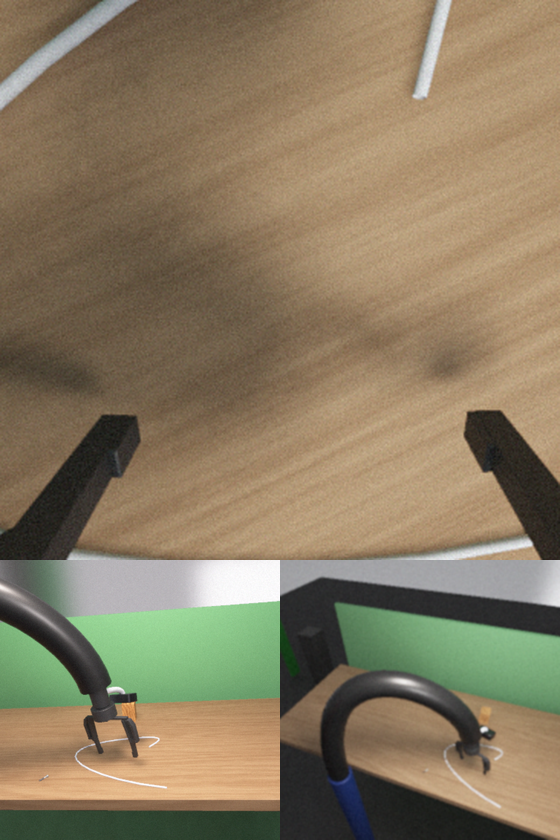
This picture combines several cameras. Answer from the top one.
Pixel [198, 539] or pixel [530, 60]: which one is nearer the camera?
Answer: pixel [530, 60]
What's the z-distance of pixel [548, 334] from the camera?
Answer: 14.5 cm
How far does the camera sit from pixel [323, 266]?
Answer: 13.6 cm
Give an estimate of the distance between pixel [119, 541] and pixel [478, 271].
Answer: 15.5 cm
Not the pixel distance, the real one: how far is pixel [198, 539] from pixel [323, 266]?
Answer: 10.7 cm
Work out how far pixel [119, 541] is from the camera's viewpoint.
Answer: 15.1 cm
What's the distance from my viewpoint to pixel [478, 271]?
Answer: 13.9 cm
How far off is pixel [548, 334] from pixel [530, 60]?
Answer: 9.2 cm
